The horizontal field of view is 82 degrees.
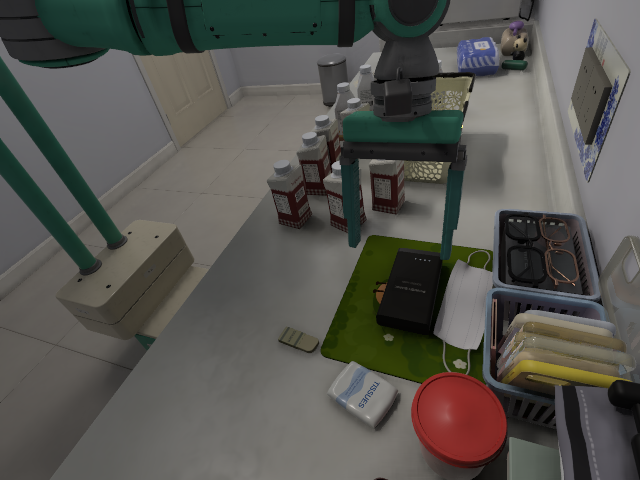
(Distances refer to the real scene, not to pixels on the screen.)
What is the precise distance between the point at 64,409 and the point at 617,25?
1925 mm

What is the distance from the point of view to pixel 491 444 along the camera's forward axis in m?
0.324

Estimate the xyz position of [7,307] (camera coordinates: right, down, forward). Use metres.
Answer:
(-1.642, 0.355, 1.923)

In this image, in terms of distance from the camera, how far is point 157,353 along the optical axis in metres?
0.559

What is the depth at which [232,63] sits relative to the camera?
11.838ft

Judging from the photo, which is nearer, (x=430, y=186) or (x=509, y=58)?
(x=430, y=186)

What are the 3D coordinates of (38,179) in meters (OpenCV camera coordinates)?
(-1.613, -0.347, 2.098)

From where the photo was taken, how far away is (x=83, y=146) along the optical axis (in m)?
2.319

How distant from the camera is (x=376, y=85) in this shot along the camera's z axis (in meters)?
0.386

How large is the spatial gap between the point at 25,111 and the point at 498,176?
1315mm

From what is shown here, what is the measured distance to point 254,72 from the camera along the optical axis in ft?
11.875

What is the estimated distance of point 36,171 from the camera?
82.01 inches

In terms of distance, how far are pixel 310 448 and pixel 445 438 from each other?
0.166 metres

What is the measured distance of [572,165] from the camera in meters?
0.635

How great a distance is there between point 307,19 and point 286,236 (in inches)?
16.83

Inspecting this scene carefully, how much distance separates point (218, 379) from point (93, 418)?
1212mm

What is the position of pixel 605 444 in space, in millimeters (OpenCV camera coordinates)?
(182, 130, 233)

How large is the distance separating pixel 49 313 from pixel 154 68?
1.902 meters

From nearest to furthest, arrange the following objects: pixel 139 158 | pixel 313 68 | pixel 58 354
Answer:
pixel 58 354 → pixel 139 158 → pixel 313 68

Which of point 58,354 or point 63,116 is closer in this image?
point 58,354

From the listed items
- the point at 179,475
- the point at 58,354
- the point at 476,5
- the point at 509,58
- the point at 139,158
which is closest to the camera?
the point at 179,475

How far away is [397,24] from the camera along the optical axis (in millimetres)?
343

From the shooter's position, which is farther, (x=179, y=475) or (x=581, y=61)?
(x=581, y=61)
